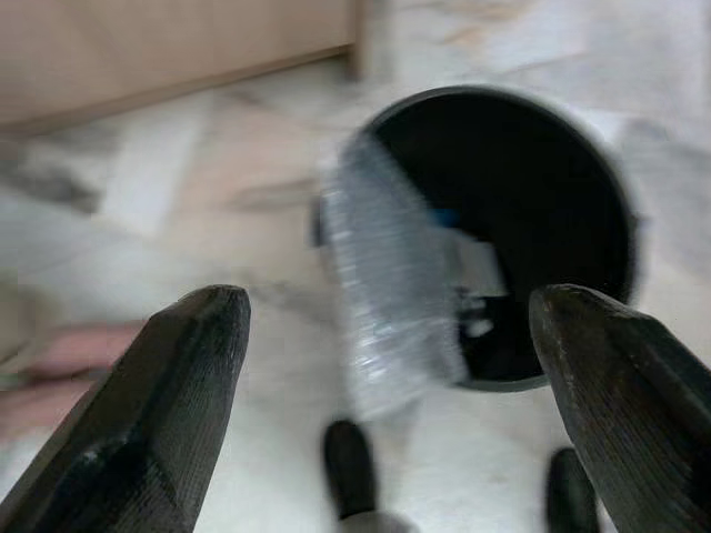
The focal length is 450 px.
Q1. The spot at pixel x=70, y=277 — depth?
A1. 695 mm

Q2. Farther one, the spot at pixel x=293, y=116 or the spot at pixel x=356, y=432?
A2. the spot at pixel x=293, y=116

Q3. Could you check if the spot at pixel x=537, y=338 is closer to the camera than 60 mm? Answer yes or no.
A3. no

